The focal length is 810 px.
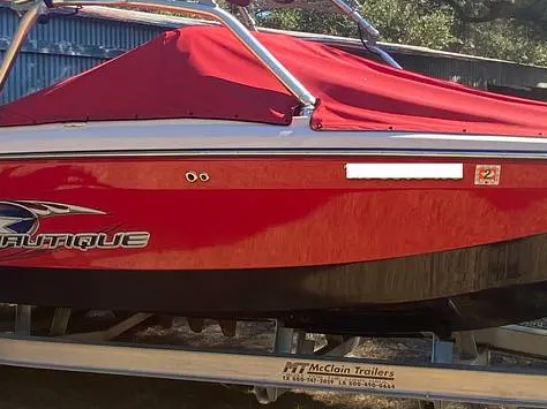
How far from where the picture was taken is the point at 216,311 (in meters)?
3.42

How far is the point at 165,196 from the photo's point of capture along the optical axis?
10.2ft

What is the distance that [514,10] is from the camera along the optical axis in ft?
50.3

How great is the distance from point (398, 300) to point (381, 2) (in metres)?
17.7

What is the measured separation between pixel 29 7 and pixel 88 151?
2.63 feet

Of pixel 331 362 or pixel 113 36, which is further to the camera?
pixel 113 36

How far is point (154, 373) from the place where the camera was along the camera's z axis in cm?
348

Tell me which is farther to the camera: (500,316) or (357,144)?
(500,316)

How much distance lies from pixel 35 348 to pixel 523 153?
2.31 meters

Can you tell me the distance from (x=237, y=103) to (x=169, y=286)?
2.68 feet

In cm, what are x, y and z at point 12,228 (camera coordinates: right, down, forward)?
(-110, 10, 343)

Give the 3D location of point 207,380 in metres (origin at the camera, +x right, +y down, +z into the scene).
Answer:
(-0.27, 0.72, 3.39)

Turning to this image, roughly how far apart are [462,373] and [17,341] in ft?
6.53

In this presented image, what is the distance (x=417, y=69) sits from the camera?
16532mm

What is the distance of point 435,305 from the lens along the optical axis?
3.36 meters

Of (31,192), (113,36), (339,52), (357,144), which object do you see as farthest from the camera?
(113,36)

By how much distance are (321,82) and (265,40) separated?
483mm

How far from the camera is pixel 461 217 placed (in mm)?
2873

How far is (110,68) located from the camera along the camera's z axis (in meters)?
3.53

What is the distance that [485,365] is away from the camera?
127 inches

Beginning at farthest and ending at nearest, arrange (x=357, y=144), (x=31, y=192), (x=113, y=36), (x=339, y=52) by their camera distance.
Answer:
1. (x=113, y=36)
2. (x=339, y=52)
3. (x=31, y=192)
4. (x=357, y=144)

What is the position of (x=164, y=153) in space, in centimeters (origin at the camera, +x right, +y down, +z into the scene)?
(-41, -19, 304)

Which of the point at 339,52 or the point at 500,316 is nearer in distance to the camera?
the point at 500,316
